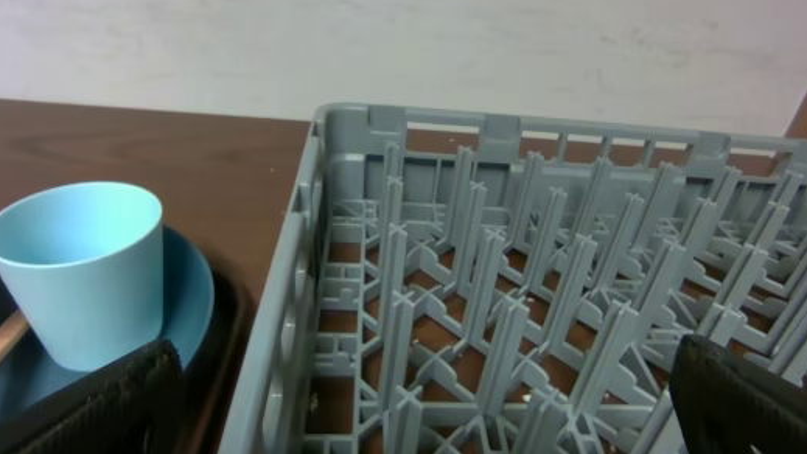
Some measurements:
Would tapping the light-blue cup from the left move it closer to the middle of the image? Answer: yes
A person stands in front of the camera, facing it. Which of their hands, right or left, is farther from the light-blue cup? Answer: left
If the plate at 27,377 were pushed directly toward the centre of the photo, which way would it move in the image, left or right? Answer: right
In a selfie-style mirrored version of this photo, is the plate at 27,377 on the left side? Answer: no
